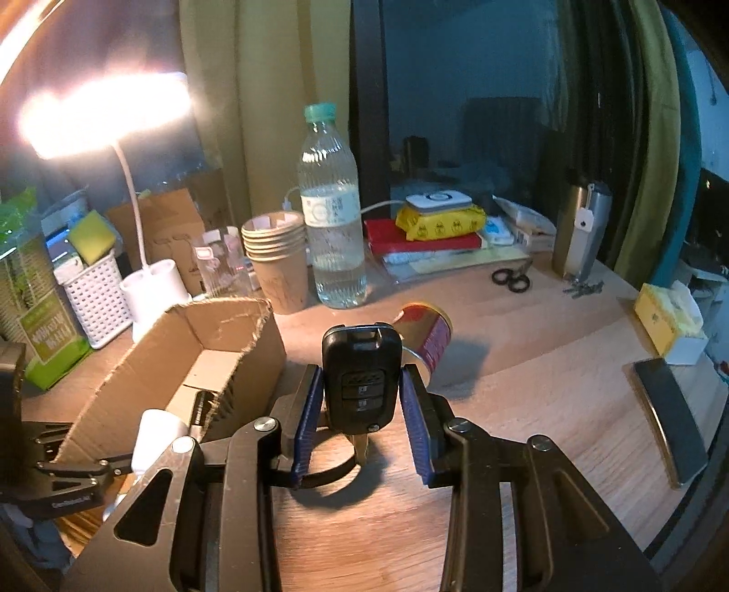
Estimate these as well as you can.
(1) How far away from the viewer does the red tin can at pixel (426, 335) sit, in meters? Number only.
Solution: 0.22
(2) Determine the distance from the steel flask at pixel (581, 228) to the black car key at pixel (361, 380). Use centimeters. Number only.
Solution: 38
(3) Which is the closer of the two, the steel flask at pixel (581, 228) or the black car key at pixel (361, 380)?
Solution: black car key
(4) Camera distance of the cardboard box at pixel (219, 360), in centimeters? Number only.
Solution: 27
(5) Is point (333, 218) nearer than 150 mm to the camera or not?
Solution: No
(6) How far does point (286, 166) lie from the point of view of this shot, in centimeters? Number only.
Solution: 41
